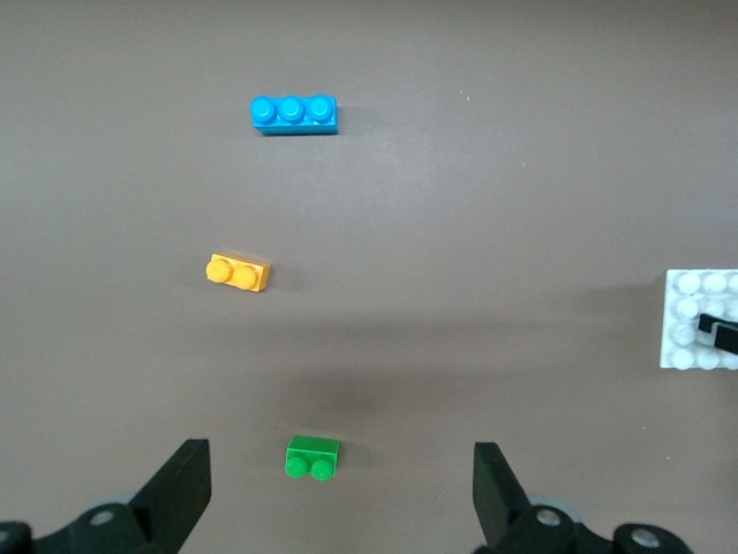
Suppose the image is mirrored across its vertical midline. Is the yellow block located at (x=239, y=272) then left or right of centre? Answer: Right
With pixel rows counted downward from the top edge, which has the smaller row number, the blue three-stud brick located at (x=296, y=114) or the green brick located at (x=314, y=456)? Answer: The blue three-stud brick
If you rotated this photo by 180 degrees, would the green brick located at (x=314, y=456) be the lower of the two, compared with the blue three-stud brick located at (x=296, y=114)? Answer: No
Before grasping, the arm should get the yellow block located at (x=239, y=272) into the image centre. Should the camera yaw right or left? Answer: Left
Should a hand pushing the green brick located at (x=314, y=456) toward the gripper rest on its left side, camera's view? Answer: Yes
